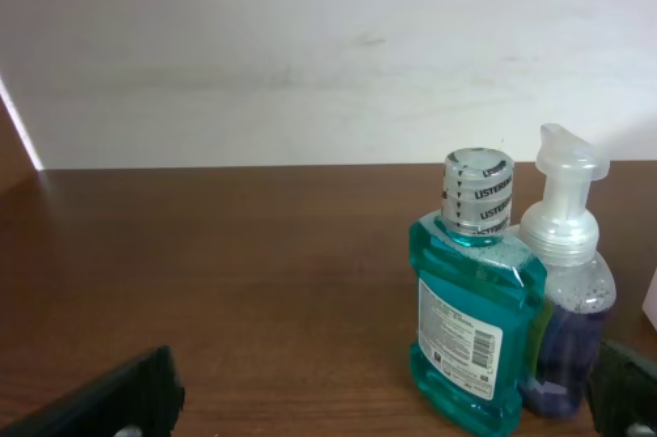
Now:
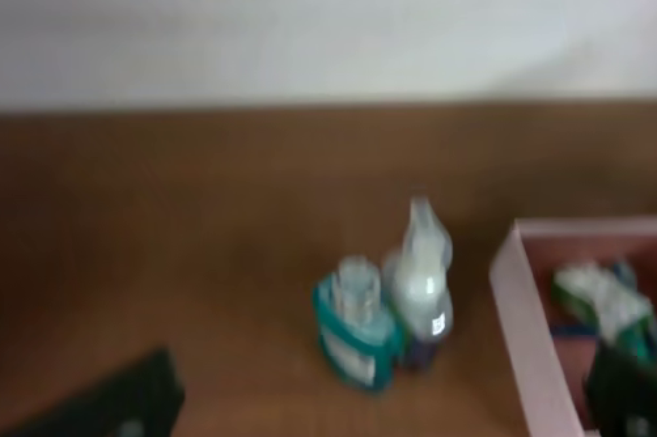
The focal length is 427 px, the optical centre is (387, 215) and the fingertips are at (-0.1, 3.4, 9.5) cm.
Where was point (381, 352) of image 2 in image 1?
[514, 296]
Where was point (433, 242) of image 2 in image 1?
[582, 165]
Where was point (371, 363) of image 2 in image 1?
[493, 343]
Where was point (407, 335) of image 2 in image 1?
[549, 305]
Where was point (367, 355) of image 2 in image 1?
[488, 324]
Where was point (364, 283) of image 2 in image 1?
[491, 163]
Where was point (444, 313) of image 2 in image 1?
[603, 281]
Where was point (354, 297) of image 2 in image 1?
[476, 180]
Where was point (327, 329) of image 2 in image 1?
[429, 280]
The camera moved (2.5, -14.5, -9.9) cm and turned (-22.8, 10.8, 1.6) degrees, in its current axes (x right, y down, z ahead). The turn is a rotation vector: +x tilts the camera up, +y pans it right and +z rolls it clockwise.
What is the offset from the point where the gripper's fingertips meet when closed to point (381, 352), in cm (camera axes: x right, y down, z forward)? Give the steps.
Match in image 1: (514, 296)
Lens distortion: small
Corrected for the turn = (514, 296) rotated by (22.8, -10.8, -1.6) degrees = (429, 121)
Parallax in y = 121 - 352 = -231 px
Pixels from centre = 121 - 215 = -94 px
Depth = (focal length · move down - pixels from centre · move ahead) / parallax = (427 · (-14.5) - (-94) · (-9.9)) / (-231) = (-6191.5 - 930.6) / (-231) = -7122.1 / (-231) = 30.8 cm
Right of the camera = (x - centre x) · depth / focal length = (381 - 387) · 30.8 / 427 = -0.4 cm
Down from the camera = (y - centre y) · depth / focal length = (352 - 215) · 30.8 / 427 = 9.9 cm
Offset = (right, down, depth) - fingertips = (-0.4, 9.9, 30.8) - (-0.1, 3.4, 9.5) = (-0.3, 6.5, 21.3) cm
Would the fingertips close on that exact spot? no
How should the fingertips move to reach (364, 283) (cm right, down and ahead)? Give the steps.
Match in image 1: (491, 163)
Lens distortion: small
Corrected for the turn = (491, 163) rotated by (22.8, -10.8, -1.6) degrees = (412, -27)
Parallax in y = -27 - 283 = -310 px
Pixels from centre = -27 - 215 = -242 px
Depth = (focal length · move down - pixels from centre · move ahead) / parallax = (427 · (-14.5) - (-242) · (-9.9)) / (-310) = (-6191.5 - 2395.8) / (-310) = -8587.3 / (-310) = 27.7 cm
Right of the camera = (x - centre x) · depth / focal length = (364 - 387) · 27.7 / 427 = -1.5 cm
Down from the camera = (y - centre y) · depth / focal length = (283 - 215) · 27.7 / 427 = 4.4 cm
Offset = (right, down, depth) - fingertips = (-1.5, 4.4, 27.7) - (-0.1, 3.4, 9.5) = (-1.4, 1.0, 18.2) cm
Would the fingertips close on that exact spot? no
